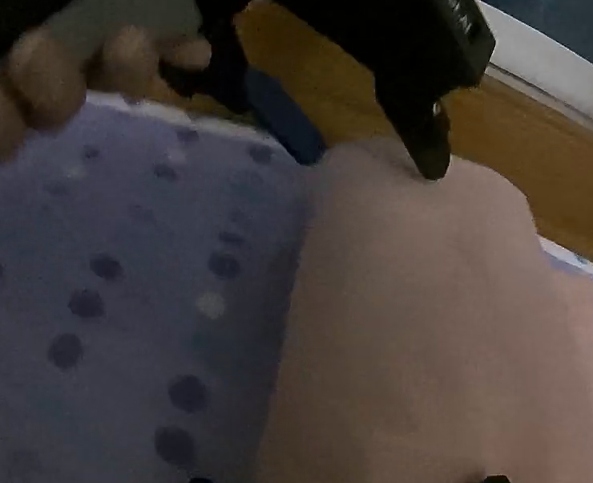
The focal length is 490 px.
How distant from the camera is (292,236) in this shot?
201 mm

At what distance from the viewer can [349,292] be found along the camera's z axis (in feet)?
0.450

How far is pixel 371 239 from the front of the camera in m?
0.153

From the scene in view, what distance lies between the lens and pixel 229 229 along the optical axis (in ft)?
0.631

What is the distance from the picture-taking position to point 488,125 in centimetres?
34.6

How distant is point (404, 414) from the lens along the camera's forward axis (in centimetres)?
11.0

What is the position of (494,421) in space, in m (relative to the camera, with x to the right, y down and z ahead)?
(0.050, 0.044, 0.112)

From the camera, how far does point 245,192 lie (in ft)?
0.718

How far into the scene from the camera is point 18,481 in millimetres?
94

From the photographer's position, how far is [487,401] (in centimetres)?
11.6

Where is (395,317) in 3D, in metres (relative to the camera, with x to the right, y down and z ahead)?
(0.027, 0.020, 0.130)

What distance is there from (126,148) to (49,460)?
153mm

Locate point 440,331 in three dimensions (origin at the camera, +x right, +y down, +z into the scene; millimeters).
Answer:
(39, 24, 129)
